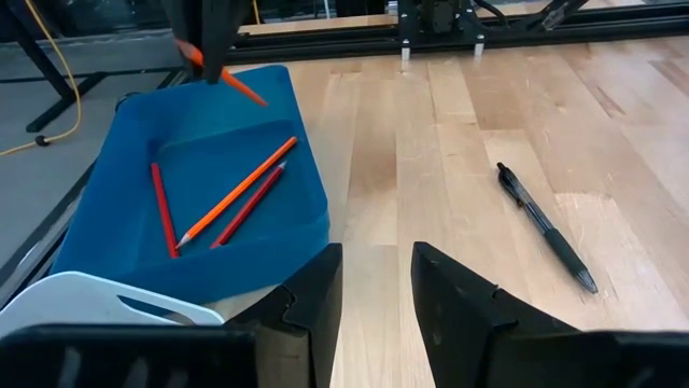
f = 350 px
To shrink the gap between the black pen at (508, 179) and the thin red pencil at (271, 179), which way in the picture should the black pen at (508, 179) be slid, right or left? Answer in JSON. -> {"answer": "left"}
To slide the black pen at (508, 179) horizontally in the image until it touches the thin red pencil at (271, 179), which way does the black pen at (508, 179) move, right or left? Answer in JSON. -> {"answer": "left"}
